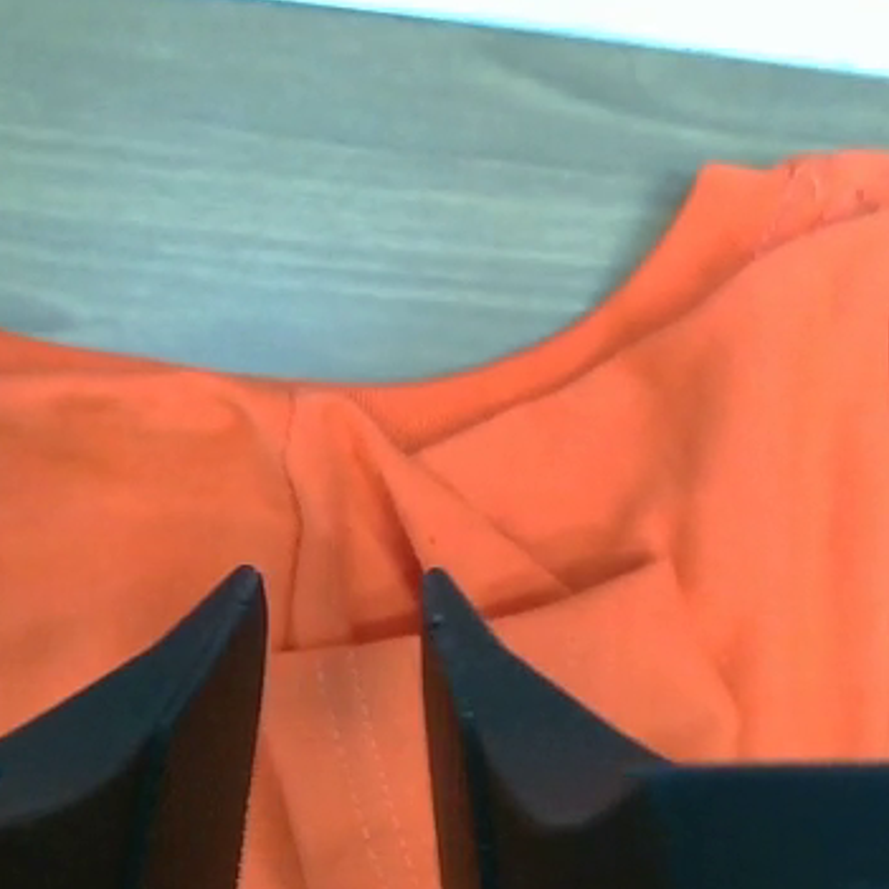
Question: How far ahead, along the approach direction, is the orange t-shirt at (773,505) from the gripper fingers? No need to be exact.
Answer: 4 centimeters.

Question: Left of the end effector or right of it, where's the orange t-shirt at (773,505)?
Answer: Right.

